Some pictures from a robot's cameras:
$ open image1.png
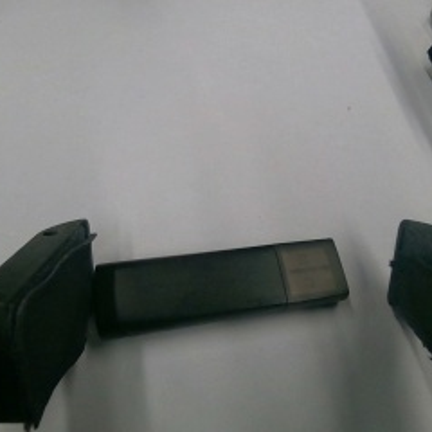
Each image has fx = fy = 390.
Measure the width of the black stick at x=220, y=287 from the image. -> The width across the black stick at x=220, y=287 works out to 0.016 m.
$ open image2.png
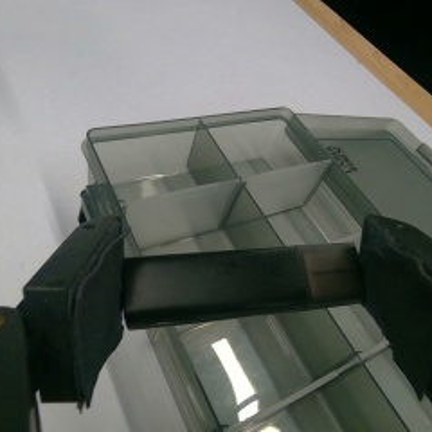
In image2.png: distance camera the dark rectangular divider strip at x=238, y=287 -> The camera is separated from the dark rectangular divider strip at x=238, y=287 by 0.084 m.
